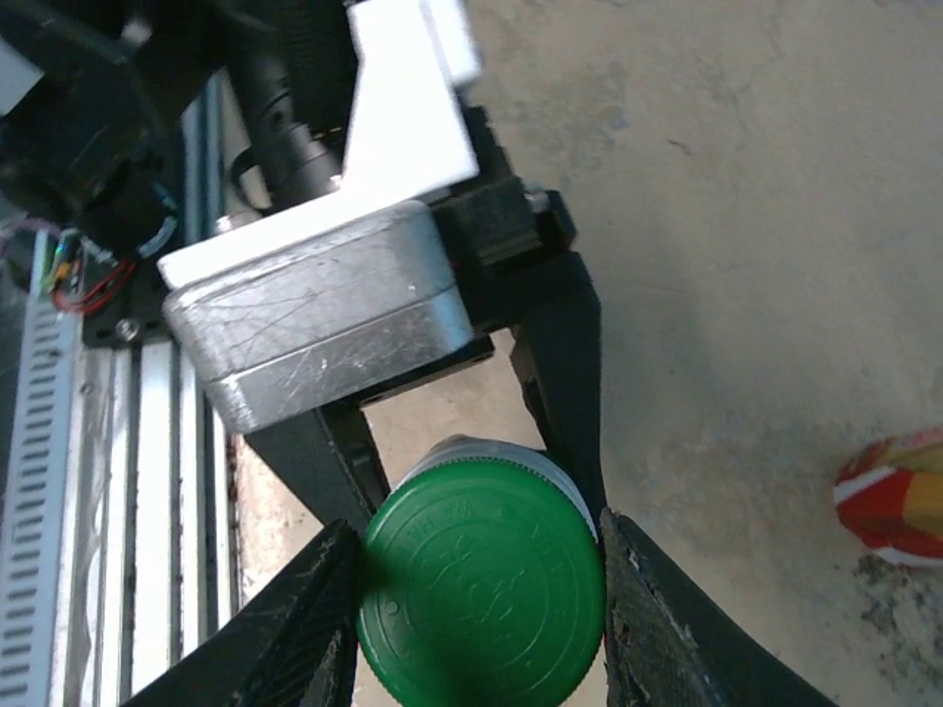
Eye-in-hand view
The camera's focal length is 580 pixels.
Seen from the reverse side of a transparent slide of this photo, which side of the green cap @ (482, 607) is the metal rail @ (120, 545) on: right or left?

right

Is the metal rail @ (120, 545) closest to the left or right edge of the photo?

left

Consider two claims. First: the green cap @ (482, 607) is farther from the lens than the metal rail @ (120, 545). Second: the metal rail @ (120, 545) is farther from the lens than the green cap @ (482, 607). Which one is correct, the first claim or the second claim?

the second claim

